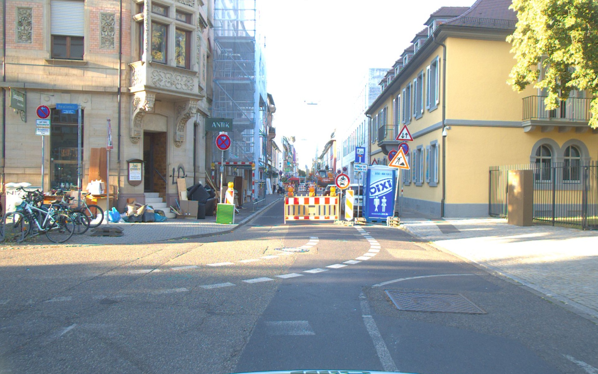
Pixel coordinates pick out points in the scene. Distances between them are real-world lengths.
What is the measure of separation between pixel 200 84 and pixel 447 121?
421 inches

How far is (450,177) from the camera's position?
72.8 ft

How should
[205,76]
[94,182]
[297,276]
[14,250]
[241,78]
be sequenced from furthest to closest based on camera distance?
[241,78] > [205,76] > [94,182] > [14,250] > [297,276]

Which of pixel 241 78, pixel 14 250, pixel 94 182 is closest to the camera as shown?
pixel 14 250

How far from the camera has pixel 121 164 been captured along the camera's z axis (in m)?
18.4

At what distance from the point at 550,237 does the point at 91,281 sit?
12730mm

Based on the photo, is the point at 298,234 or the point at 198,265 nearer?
the point at 198,265

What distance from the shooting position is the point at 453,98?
22185 millimetres

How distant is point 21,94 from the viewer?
17.8 m

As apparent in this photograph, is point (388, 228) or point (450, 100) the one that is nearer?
point (388, 228)

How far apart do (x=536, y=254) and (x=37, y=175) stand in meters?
16.3

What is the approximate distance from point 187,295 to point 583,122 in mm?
21542

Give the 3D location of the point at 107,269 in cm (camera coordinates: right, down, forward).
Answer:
(-338, 140, 865)

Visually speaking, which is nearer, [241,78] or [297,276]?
[297,276]

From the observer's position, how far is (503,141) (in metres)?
22.6

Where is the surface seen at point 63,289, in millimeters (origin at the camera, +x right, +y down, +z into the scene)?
(-3389, 1413, 7088)

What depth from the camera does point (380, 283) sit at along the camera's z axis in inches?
309

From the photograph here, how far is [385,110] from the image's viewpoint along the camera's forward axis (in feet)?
131

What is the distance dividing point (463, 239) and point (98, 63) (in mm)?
13955

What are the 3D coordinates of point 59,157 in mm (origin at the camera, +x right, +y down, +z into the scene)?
(-10502, -1094, 21565)

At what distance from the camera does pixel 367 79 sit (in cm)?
5159

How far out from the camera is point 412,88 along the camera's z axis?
29.6 metres

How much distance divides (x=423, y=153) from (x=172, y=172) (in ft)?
43.4
